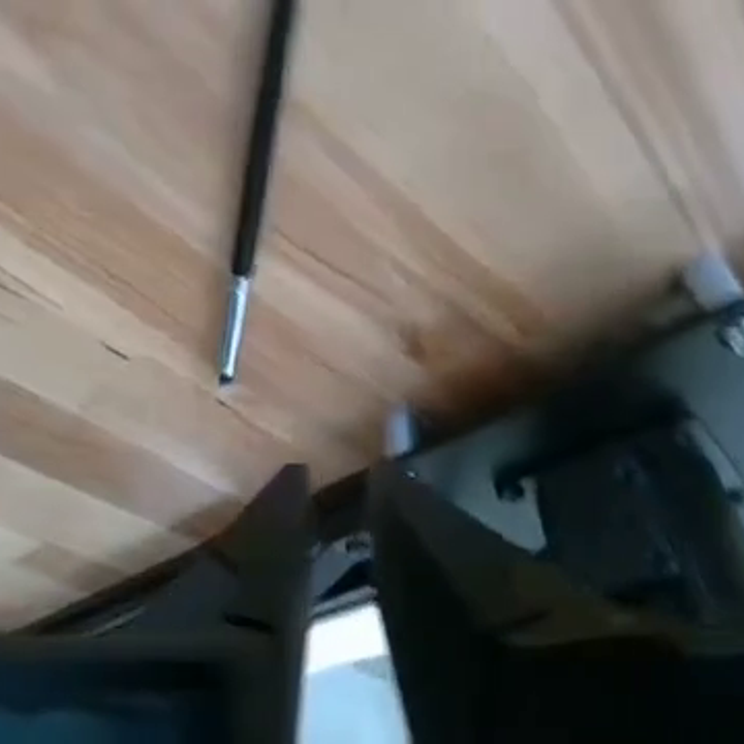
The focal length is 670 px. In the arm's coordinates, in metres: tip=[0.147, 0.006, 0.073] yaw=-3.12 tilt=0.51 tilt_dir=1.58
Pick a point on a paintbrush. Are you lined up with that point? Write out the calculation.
Paintbrush: pixel (255, 187)
Where the gripper would land: (331, 177)
Gap right in the picture ≈ -0.019 m
Gap up in the picture ≈ -0.001 m
Picture right, in the arm's axes = (cos(yaw), sin(yaw)) = (cos(-3.12), sin(-3.12)) = (-1.000, -0.022)
Picture up, in the arm's axes = (-sin(yaw), cos(yaw)) = (0.022, -1.000)
Move = gap right × picture right + gap up × picture up = -0.019 × (-1.000, -0.022) + (-0.001) × (0.022, -1.000) = (0.019, 0.001) m
Goal = tip + move = (0.147, 0.006) + (0.019, 0.001) = (0.166, 0.007) m
Distance to move = √(0.019² + 0.001²) = 0.019 m
Lined up (within 0.02 m)? 0.019 < 0.02, so yes
